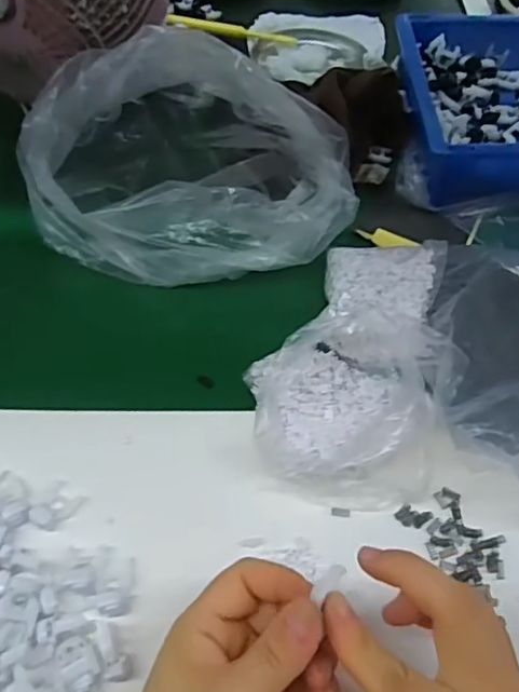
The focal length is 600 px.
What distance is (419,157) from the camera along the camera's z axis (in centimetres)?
55.8

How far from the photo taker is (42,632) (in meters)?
0.320

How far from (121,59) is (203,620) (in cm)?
39.7

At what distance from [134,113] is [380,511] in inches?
16.23

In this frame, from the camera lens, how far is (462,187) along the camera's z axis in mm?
520

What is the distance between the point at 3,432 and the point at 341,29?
582 millimetres

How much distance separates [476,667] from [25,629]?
22.4 centimetres

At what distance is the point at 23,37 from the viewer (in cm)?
48.4

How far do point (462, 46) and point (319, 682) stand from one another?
0.601 meters

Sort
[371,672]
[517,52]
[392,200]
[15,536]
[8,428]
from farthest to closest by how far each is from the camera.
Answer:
[517,52] > [392,200] > [8,428] > [15,536] > [371,672]

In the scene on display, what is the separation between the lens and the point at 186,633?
0.268 m

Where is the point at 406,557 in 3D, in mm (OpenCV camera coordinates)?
(64, 92, 261)

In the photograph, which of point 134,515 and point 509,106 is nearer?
point 134,515

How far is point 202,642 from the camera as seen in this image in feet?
0.871

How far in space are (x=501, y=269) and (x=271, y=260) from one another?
16.9 cm

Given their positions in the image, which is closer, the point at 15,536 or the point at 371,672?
the point at 371,672

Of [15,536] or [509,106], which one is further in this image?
[509,106]

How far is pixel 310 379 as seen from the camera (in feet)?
1.408

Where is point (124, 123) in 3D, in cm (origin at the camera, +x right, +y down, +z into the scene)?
(-12.2, -20.2, 55.0)

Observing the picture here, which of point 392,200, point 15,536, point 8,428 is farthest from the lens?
point 392,200

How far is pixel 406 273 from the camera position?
442 millimetres

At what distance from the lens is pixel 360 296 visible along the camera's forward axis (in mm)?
440

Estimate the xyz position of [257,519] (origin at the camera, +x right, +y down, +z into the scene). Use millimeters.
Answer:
(-1, 106, 370)
